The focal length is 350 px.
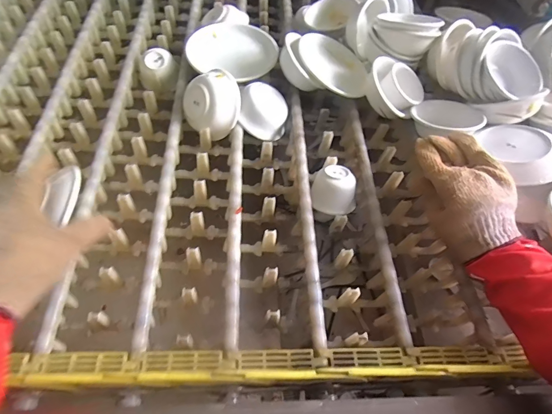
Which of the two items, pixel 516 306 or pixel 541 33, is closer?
pixel 516 306

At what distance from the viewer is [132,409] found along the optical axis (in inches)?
13.68

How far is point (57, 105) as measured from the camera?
58.1cm

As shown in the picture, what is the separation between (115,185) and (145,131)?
0.353ft

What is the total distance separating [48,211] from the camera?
378 millimetres

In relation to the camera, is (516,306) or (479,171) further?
(479,171)

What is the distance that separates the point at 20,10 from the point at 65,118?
31.9 cm

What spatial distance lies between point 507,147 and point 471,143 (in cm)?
8.2

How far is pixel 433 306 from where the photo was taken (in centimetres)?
71.2

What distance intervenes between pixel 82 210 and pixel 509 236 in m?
0.546

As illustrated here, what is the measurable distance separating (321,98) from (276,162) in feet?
0.550

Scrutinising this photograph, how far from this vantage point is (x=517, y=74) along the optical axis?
1.981ft

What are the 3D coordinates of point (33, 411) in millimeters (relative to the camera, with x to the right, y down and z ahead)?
(-239, 202, 340)

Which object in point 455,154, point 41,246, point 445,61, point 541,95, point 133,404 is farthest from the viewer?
point 445,61

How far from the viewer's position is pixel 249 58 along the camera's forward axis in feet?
2.162

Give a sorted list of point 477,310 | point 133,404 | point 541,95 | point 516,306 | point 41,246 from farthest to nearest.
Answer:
point 541,95 → point 477,310 → point 516,306 → point 133,404 → point 41,246

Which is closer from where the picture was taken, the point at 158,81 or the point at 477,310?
the point at 477,310

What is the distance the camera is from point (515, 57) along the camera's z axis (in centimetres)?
59.2

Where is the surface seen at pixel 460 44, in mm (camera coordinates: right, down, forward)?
(305, -269, 586)

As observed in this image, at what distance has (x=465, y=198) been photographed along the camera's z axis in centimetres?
43.4

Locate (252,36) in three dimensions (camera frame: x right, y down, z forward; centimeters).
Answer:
(-4.7, -33.2, 68.0)

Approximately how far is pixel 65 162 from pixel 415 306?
69.9 cm

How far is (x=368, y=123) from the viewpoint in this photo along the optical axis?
69.2 cm
